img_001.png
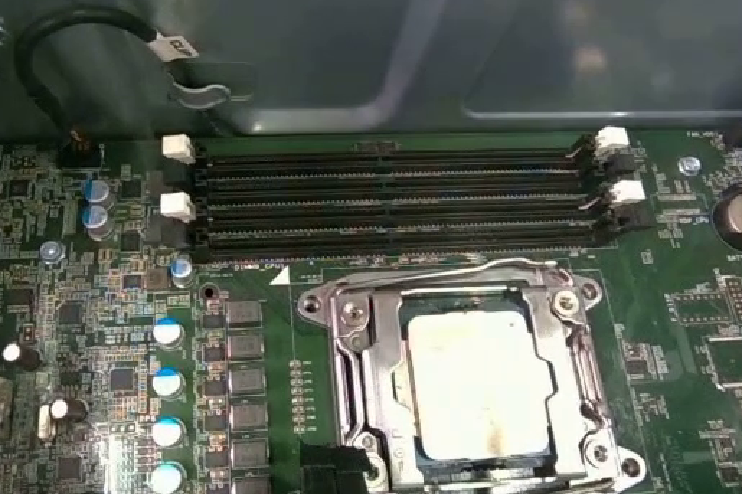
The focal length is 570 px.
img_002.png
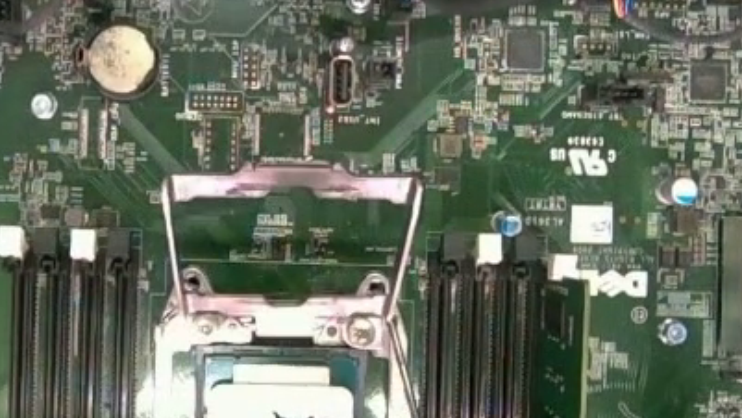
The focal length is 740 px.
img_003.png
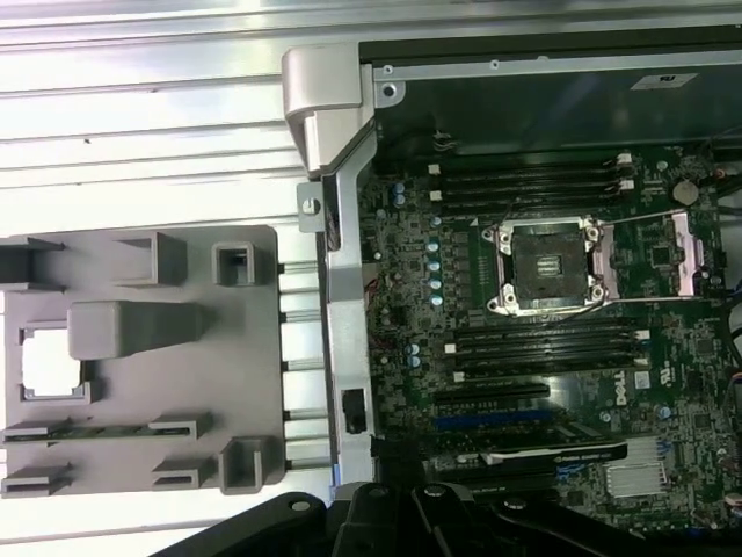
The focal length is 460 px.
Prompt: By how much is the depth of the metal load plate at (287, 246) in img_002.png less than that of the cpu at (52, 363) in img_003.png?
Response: 124 mm

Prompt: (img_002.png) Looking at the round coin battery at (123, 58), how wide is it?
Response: 20 mm

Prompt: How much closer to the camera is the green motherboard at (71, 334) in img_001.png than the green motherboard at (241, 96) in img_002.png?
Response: 48 mm

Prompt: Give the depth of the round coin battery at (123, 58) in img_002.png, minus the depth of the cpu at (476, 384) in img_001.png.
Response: 45 mm

